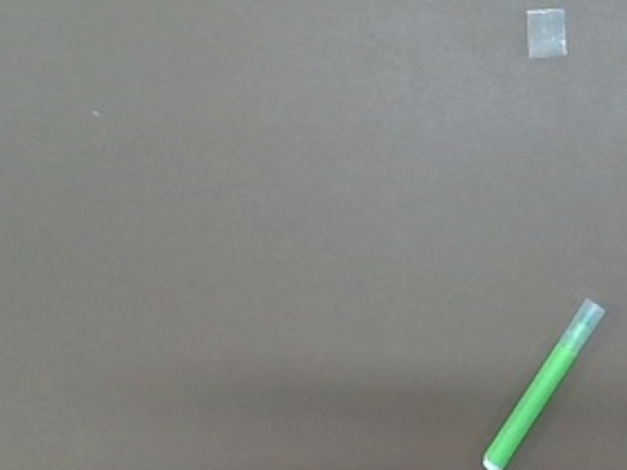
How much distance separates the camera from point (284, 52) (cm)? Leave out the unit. 57.6
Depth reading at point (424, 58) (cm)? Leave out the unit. 55.8
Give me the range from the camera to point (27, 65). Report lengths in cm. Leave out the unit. 61.2
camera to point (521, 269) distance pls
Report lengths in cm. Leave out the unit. 55.1
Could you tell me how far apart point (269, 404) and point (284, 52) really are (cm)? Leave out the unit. 23.5
